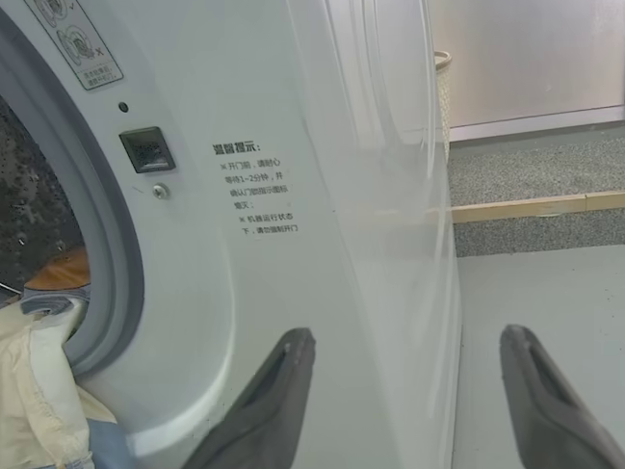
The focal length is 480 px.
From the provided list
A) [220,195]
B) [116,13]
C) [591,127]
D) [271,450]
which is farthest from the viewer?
[591,127]

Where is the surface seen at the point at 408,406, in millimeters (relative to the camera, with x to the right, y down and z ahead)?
(70, 128, 337)

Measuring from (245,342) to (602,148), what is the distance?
976 mm

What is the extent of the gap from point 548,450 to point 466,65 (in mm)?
1119

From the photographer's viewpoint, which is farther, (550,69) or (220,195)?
(550,69)

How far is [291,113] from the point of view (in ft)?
0.70

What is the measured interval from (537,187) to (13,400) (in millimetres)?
875

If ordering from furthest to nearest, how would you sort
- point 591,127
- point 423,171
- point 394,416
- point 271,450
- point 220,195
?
1. point 591,127
2. point 423,171
3. point 394,416
4. point 220,195
5. point 271,450

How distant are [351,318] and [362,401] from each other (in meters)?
0.07

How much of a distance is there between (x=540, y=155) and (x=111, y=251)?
94.6 centimetres

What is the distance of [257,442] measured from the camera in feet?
0.25

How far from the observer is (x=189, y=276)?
1.003 ft

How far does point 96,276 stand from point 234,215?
0.431ft

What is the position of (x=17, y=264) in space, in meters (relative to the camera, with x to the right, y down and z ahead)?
(-0.299, 0.033, 0.541)

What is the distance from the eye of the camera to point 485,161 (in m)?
1.04

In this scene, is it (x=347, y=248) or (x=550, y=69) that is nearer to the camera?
(x=347, y=248)

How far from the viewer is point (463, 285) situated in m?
0.88

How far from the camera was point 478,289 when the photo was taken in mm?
861

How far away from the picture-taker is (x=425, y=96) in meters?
0.48

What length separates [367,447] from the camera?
317 mm

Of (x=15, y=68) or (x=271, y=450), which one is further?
(x=15, y=68)

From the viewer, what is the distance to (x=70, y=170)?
286 mm

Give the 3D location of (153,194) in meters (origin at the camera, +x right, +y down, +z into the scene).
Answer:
(-0.086, -0.021, 0.281)
